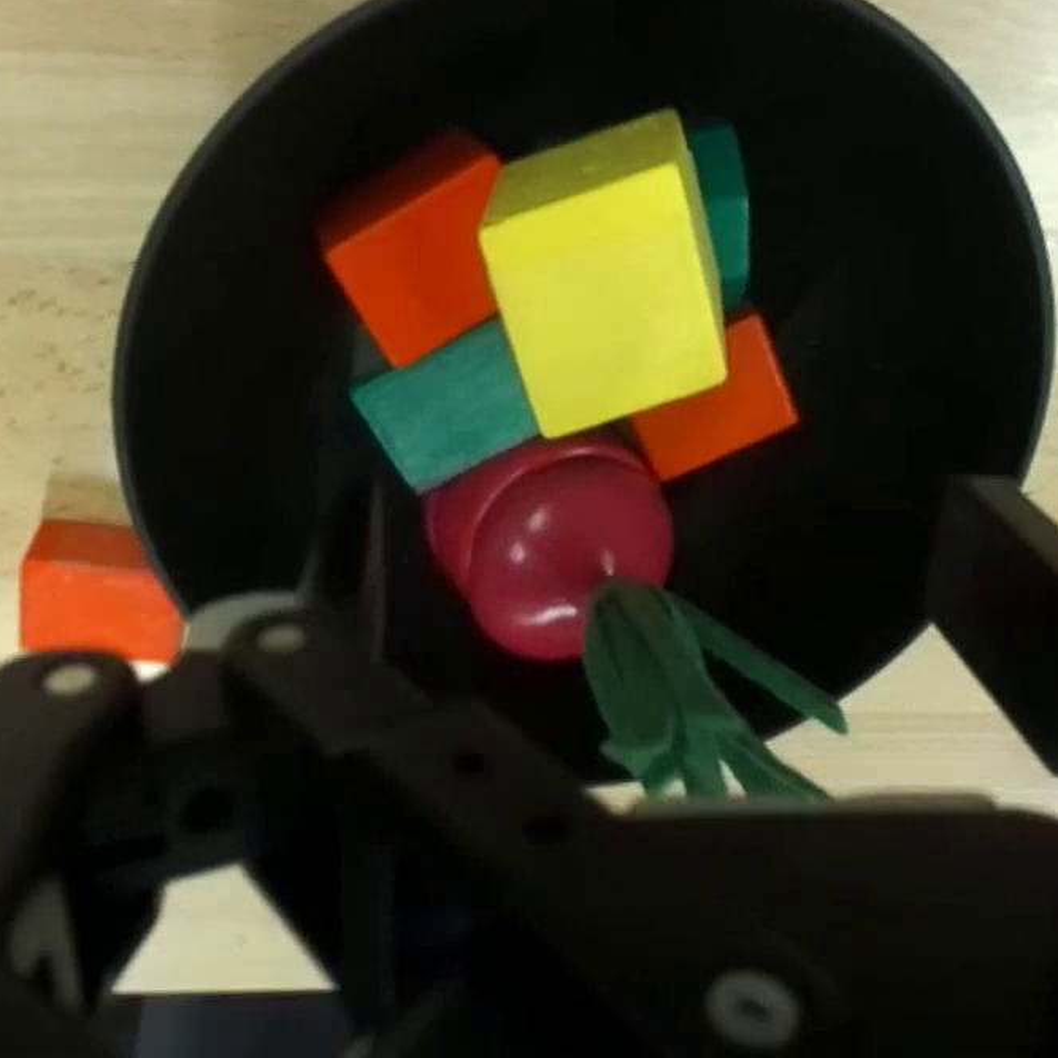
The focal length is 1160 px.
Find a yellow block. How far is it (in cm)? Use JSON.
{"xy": [594, 238], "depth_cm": 18.8}
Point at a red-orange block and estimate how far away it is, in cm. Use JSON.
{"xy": [397, 235], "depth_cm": 21.0}
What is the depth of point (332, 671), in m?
0.110
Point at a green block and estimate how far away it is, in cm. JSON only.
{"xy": [446, 410], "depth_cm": 22.8}
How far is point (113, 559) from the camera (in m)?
0.277
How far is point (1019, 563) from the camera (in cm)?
14.0
